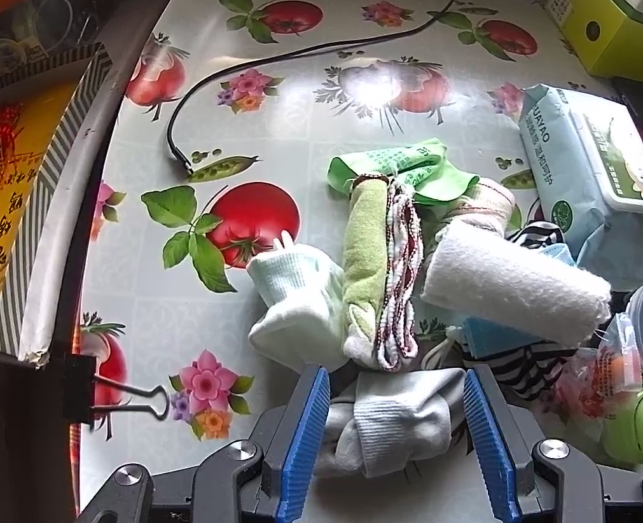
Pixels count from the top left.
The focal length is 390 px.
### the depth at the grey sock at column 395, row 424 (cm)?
18.4 centimetres

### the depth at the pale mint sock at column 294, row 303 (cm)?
20.6 centimetres

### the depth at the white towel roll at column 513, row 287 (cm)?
18.7 centimetres

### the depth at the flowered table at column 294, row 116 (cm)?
31.3 centimetres

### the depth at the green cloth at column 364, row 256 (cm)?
21.0 centimetres

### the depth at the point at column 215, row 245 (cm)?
27.5 centimetres

